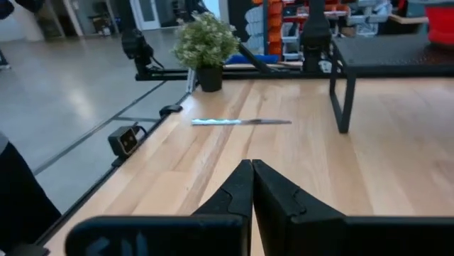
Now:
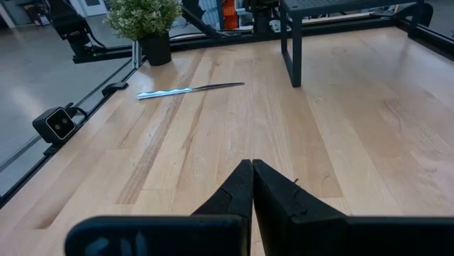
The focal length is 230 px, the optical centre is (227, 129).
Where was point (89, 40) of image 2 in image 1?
[151, 62]
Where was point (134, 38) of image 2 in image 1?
[193, 67]
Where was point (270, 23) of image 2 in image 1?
[319, 62]
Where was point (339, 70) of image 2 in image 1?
[388, 121]
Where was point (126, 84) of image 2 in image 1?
[180, 108]
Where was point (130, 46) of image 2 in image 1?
[186, 70]
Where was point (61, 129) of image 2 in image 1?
[127, 145]
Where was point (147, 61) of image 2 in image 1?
[199, 86]
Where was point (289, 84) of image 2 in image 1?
[335, 129]
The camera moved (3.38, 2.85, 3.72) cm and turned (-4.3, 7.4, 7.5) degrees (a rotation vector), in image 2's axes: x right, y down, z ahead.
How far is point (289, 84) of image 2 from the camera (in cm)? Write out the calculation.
Same point in image 1: (335, 129)
Lens distortion: small
With the camera's turn undone = (335, 129) rotated by (4.3, -7.4, -7.5) degrees = (299, 101)
Shift in y = 101 - 84 = 17 px
Pixels from centre = 101 - 129 = -28 px
Depth = (focal length * move down - pixels from centre * move ahead) / shift = (230 * 2.85 - (-28) * 3.72) / 17 = (655.5 - (-104.16)) / 17 = 759.66 / 17 = 44.7 cm
